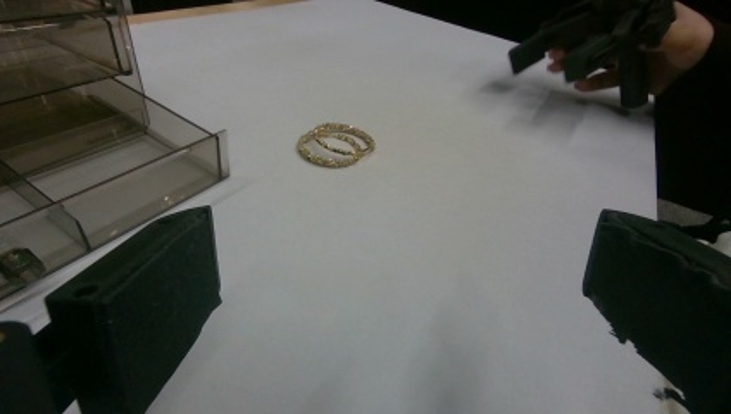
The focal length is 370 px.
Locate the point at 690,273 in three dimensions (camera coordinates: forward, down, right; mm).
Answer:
(62, 11, 55)

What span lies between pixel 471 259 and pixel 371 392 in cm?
8.9

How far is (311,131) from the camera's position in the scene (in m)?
0.264

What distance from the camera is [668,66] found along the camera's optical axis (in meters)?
0.350

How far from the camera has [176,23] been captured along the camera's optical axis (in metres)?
0.419

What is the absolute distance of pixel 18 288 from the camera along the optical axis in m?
0.139

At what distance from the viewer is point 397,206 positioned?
0.716 feet

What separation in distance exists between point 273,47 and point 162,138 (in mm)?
215

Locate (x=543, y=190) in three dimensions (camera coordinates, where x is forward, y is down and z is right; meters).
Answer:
(0.255, -0.011, 0.124)

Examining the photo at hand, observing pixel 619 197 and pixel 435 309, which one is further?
pixel 619 197

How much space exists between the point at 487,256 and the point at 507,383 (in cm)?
6.9

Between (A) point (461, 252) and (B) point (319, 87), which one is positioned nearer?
(A) point (461, 252)

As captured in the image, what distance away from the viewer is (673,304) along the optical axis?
0.212 feet

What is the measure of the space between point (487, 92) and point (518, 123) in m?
0.065

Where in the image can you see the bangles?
(337, 145)

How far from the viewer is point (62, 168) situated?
20.1 cm

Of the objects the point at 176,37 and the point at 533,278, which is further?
the point at 176,37

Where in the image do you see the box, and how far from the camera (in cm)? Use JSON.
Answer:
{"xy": [78, 147], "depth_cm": 21.5}

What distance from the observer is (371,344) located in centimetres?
14.8
